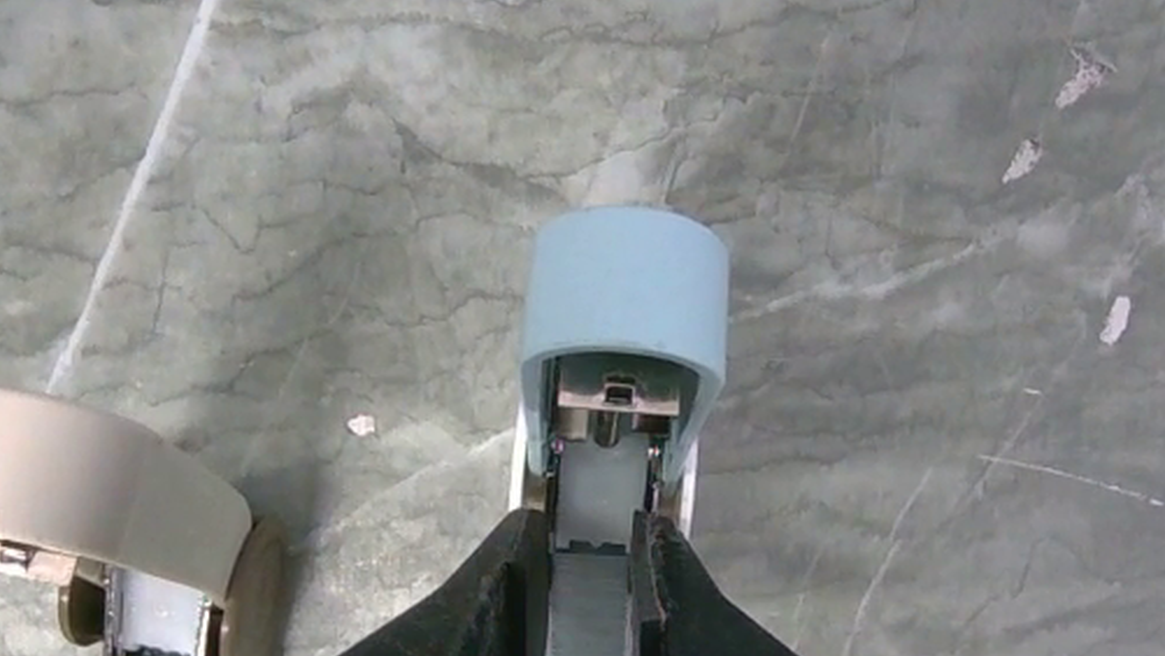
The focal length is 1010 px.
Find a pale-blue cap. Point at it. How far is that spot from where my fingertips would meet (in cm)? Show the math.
Where the fingertips would meet: at (590, 538), depth ≈ 14.9 cm
Pale-blue cap: at (626, 312), depth ≈ 10.1 cm
Ahead = object depth - fingertip depth = 10.1 - 14.9 = -4.8 cm
Right of the fingertips ≈ 0.5 cm
Down from the fingertips ≈ -2.9 cm
Distance = sqrt(ahead^2 + right^2 + down^2) = sqrt((-4.8)^2 + 0.5^2 + (-2.9)^2) = 5.6 cm
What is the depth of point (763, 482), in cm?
17.7
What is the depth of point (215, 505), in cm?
14.2
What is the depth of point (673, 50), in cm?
16.0
